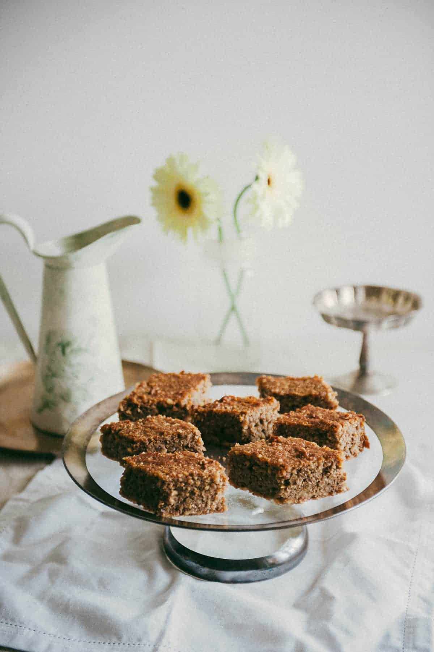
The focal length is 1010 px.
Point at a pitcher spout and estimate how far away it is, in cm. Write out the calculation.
Pixel: (87, 244)
Opposite edges: (44, 259), (141, 220)
Apparent size = sqrt((141 - 44)^2 + (259 - 220)^2) = 105 px
Real size ≈ 10.8 cm
Distance = focal length * real size / apparent size = 1010 * 10.8 / 105 = 103.9 cm
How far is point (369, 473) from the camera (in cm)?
86.9
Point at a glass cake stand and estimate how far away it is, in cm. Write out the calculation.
Pixel: (247, 516)
Opposite edges: (72, 479), (377, 495)
Apparent size = sqrt((377 - 72)^2 + (495 - 479)^2) = 305 px
Real size ≈ 26.6 cm
Distance = focal length * real size / apparent size = 1010 * 26.6 / 305 = 88.1 cm
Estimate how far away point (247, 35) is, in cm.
126.1
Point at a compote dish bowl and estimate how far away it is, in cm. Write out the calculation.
Pixel: (365, 321)
Opposite edges: (364, 285), (367, 393)
Apparent size = sqrt((367 - 364)^2 + (393 - 285)^2) = 108 px
Real size ≈ 13.8 cm
Distance = focal length * real size / apparent size = 1010 * 13.8 / 108 = 129.1 cm
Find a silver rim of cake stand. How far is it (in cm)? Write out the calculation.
Pixel: (218, 565)
Opposite edges: (80, 486), (390, 484)
Apparent size = sqrt((390 - 80)^2 + (486 - 484)^2) = 310 px
Real size ≈ 27.2 cm
Distance = focal length * real size / apparent size = 1010 * 27.2 / 310 = 88.6 cm
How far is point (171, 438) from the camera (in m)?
0.918
